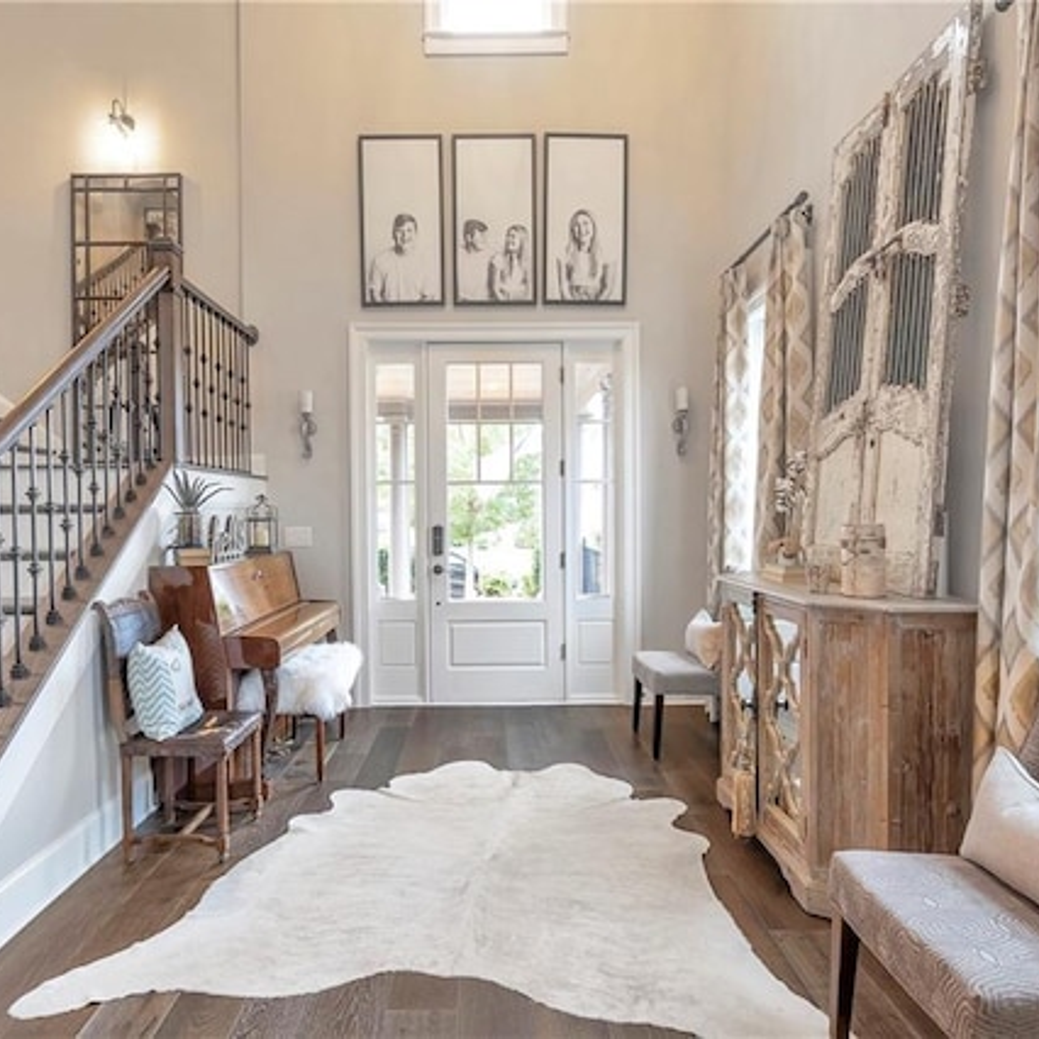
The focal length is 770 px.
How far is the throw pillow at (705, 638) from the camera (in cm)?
399.7
